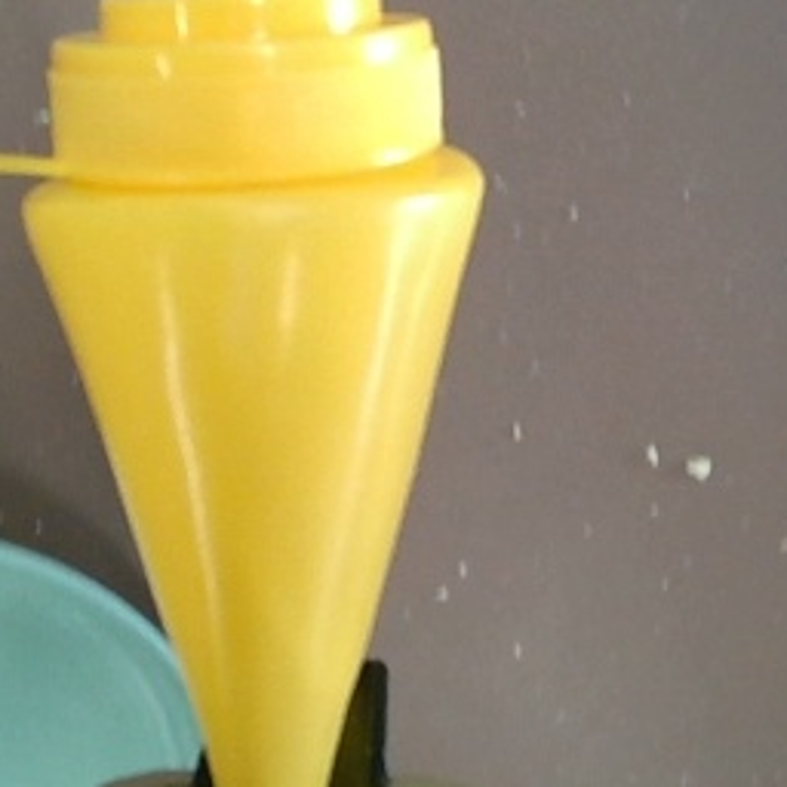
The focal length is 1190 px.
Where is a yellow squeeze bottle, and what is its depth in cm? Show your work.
Position in the image: (250, 235)
Edge pixels: (60, 309), (428, 394)
Apparent size = √((428 - 60)² + (394 - 309)²) = 378 px
Actual size ≈ 3.5 cm
Depth = focal length · actual size / apparent size = 1190 · 3.5 / 378 = 11.0 cm
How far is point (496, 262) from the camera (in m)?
0.346
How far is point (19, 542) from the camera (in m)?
0.328
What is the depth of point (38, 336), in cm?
31.7
